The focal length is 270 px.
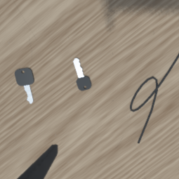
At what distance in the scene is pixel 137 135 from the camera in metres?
0.39

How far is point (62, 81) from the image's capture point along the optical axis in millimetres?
383

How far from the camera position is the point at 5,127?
1.358ft

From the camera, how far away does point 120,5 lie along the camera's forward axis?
1.126 feet

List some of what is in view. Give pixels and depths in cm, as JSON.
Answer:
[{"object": "key", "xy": [81, 78], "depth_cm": 37.3}]

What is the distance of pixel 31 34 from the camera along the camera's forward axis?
0.37 metres

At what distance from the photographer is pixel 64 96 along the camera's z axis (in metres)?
0.39
